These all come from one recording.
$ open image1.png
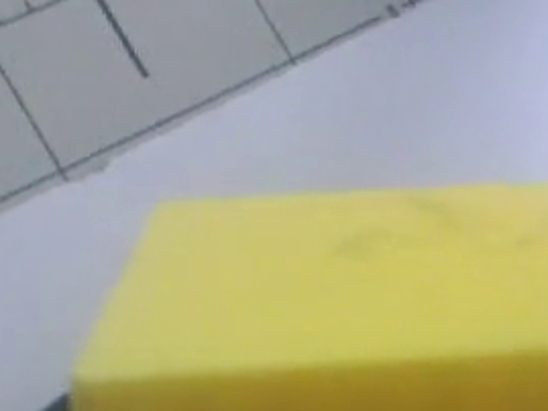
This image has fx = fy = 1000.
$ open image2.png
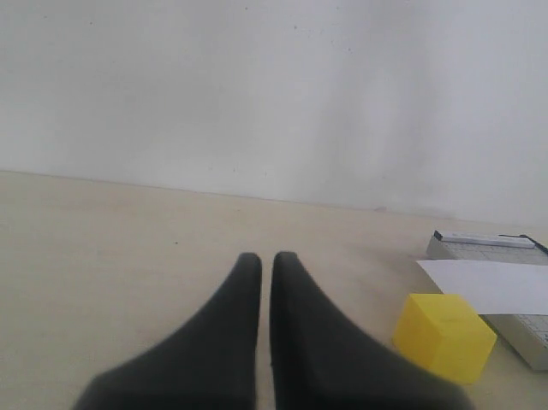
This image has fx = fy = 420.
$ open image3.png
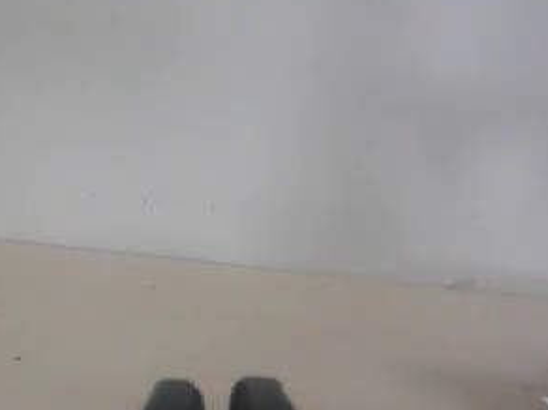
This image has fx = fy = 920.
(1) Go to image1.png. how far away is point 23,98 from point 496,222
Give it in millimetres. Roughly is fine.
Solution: 108
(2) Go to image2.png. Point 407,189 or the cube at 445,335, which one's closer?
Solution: cube at 445,335
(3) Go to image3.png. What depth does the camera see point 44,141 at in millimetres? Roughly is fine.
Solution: 674
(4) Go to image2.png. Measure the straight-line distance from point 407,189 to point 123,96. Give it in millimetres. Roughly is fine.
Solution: 508
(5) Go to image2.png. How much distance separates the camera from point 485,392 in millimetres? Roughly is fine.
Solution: 406
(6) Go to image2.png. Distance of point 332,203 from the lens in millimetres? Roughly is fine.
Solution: 758
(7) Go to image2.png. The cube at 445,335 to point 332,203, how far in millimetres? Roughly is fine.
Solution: 395
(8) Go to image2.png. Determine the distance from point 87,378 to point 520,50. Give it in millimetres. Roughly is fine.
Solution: 741
